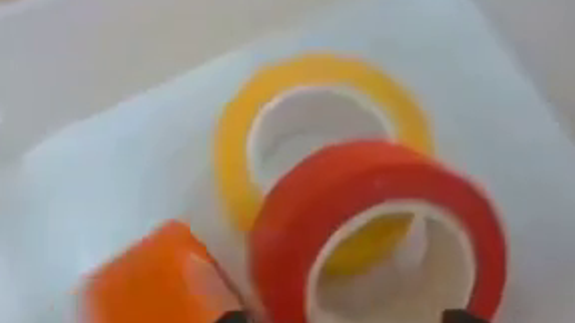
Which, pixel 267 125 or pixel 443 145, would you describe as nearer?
pixel 267 125

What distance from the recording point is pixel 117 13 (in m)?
0.187

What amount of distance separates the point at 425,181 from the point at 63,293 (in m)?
0.113

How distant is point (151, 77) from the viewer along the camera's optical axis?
0.214m

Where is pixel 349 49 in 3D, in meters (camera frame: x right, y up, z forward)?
(0.021, 0.037, 0.225)

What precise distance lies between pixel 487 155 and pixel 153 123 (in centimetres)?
10.8

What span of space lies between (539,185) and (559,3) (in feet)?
0.179

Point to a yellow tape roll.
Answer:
[313, 131]

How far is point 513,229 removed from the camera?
19.9 cm

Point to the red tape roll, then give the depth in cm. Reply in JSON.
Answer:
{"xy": [377, 269], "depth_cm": 17.6}

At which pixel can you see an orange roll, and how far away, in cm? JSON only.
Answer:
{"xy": [171, 311], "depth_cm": 14.7}

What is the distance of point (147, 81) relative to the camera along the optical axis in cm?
21.5

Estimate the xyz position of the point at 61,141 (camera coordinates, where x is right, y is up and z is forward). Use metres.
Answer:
(-0.072, 0.006, 0.212)

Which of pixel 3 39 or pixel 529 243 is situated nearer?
pixel 3 39

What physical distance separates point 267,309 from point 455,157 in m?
0.088

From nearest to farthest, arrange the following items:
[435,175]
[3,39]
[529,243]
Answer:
[435,175]
[3,39]
[529,243]

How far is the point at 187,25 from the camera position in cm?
20.4

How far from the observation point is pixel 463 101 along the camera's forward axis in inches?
8.57

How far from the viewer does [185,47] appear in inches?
8.30

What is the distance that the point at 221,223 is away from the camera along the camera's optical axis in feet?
0.658
